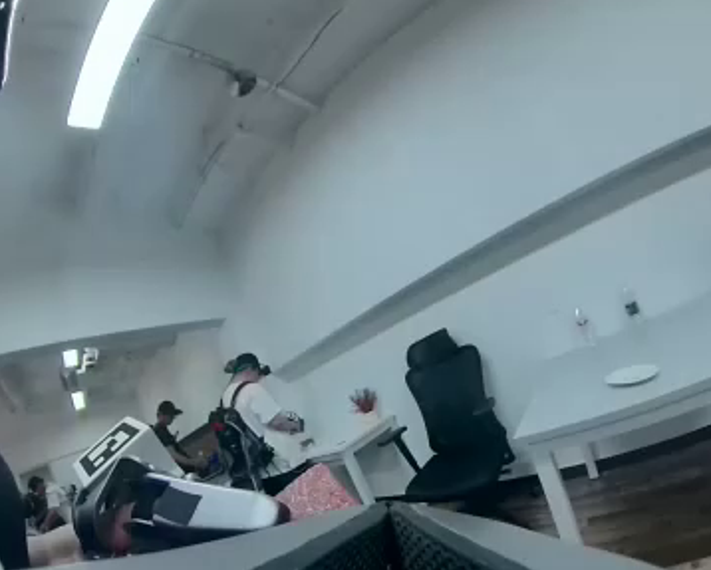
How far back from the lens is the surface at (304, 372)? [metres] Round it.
It's roughly 2.5m from the lens.
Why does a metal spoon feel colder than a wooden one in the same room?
Metal conducts heat away from your hand faster than wood does.
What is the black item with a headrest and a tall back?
It is an office chair.
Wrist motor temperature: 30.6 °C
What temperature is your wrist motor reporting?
30.6 °C
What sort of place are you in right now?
I am indoors in a white-walled room that looks like an office or workspace.
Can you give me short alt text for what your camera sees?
Tilted view of people working in a white room
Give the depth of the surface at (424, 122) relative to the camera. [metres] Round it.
Looks like 1.7m.
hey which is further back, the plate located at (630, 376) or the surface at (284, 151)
The more distant is the surface at (284, 151).
